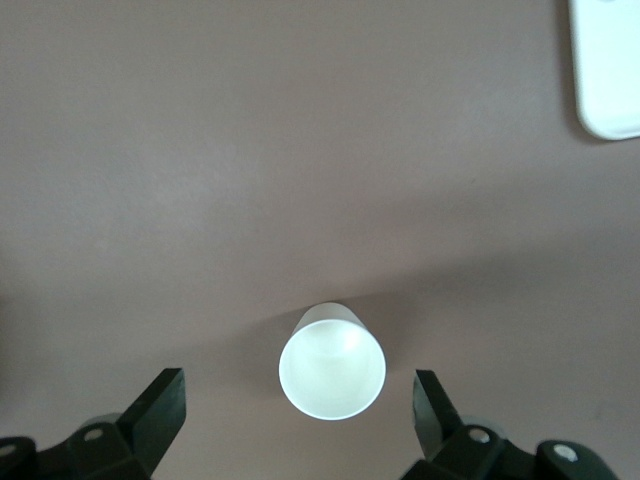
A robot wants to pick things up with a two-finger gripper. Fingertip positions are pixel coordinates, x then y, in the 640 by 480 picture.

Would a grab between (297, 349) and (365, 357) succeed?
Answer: No

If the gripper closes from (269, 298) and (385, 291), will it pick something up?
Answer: No

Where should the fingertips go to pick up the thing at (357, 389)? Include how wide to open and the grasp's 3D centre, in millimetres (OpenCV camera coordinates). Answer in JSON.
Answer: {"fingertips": [[273, 357], [389, 351]], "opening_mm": 90, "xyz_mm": [6, 86, 301]}

